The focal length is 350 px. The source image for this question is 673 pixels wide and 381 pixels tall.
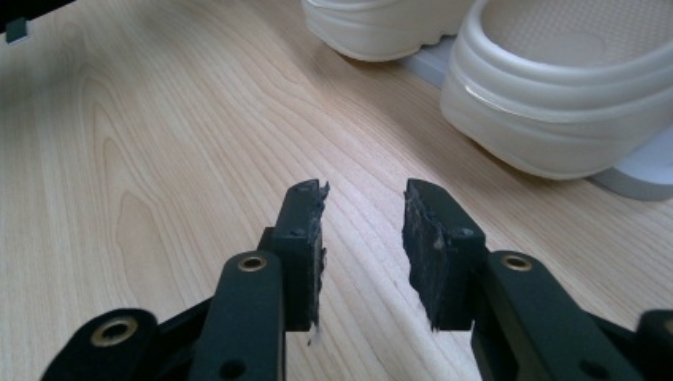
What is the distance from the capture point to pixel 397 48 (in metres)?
0.204

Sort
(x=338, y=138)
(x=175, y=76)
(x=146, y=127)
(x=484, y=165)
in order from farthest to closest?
(x=175, y=76), (x=146, y=127), (x=338, y=138), (x=484, y=165)

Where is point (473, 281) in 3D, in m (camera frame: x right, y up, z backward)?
(0.031, -0.020, -0.076)

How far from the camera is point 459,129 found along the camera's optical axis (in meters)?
0.158

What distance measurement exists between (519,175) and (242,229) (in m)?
0.143

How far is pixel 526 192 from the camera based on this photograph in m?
0.163

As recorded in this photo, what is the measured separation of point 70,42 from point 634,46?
0.434 m

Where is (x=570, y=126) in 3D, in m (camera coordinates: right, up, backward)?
(0.085, 0.024, -0.123)

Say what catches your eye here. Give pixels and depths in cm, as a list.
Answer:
- cream slippers (557,103): 12.0 cm

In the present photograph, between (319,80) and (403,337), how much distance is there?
0.558 ft

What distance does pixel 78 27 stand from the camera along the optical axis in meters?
0.346

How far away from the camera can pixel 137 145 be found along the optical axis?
231 millimetres

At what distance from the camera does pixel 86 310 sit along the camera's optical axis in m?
0.169

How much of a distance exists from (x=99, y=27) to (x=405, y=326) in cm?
39.3

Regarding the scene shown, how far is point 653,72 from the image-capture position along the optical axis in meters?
0.112

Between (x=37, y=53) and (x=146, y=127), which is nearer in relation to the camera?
(x=146, y=127)

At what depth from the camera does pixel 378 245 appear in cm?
16.2

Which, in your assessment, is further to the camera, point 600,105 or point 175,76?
point 175,76
